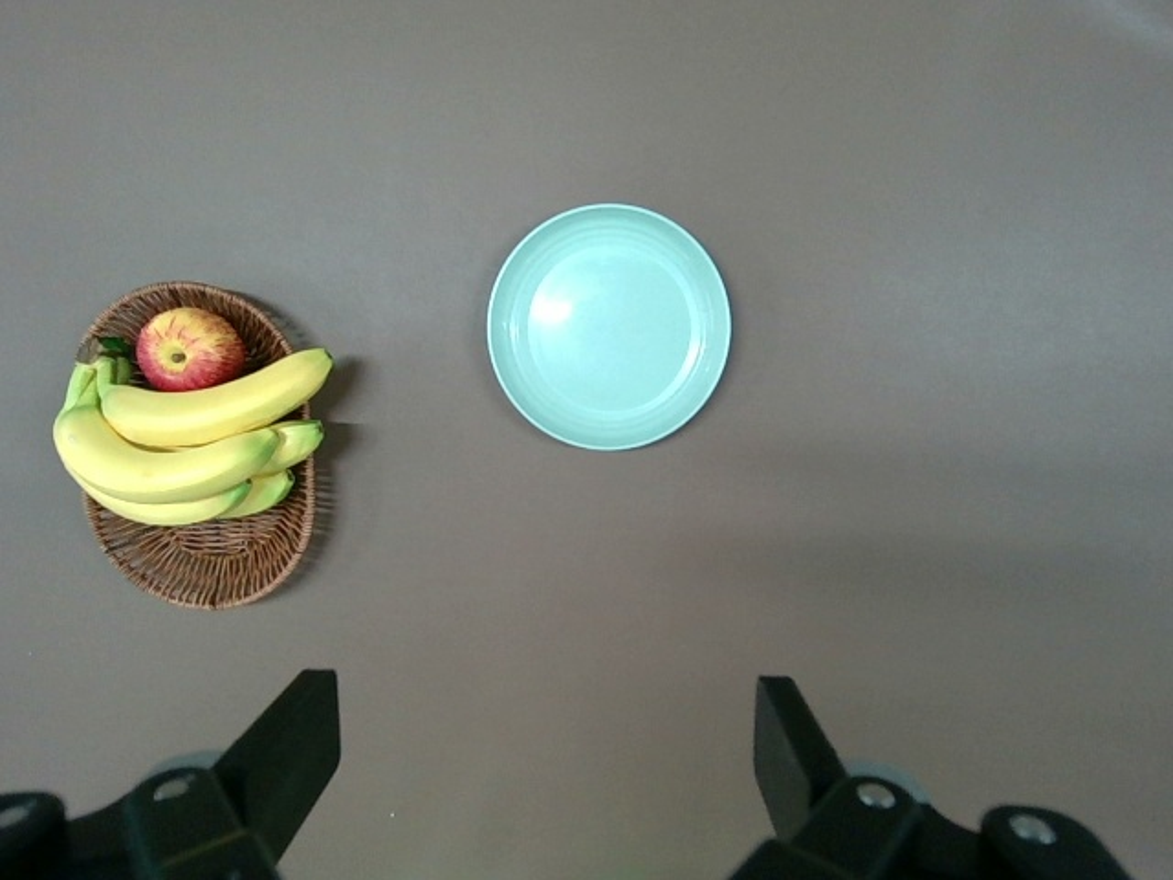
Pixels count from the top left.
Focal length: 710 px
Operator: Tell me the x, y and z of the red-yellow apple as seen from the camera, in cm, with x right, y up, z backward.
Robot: (-31.1, 7.6, -54.5)
